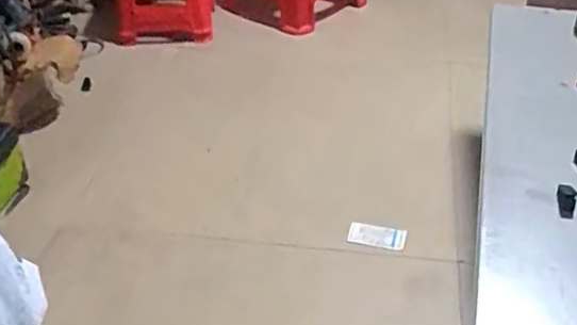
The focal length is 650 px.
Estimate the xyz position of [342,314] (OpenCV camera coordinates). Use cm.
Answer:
(9.5, 26.7, 113.4)

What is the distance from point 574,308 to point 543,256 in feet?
0.173

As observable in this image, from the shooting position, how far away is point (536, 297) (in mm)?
441

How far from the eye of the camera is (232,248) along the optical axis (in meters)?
1.236

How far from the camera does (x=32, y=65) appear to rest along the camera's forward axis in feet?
5.092

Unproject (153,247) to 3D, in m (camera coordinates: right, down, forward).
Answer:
(-0.267, 0.170, 1.302)

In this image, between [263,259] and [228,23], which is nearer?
[263,259]

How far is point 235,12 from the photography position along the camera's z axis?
7.335ft

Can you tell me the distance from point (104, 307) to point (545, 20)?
90.4 cm

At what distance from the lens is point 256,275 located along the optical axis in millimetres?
1183

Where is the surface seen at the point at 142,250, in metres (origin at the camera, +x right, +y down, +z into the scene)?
(-0.292, 0.177, 1.307)

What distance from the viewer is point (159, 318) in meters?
1.181

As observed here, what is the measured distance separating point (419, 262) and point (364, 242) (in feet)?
0.403

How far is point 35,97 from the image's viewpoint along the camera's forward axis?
159.3 centimetres

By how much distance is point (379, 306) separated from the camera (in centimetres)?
113.8

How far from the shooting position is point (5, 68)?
5.018ft

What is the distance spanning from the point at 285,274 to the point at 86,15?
4.713ft

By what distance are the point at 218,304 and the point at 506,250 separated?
2.510ft

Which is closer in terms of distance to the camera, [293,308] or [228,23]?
[293,308]

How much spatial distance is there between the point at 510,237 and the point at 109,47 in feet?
5.679
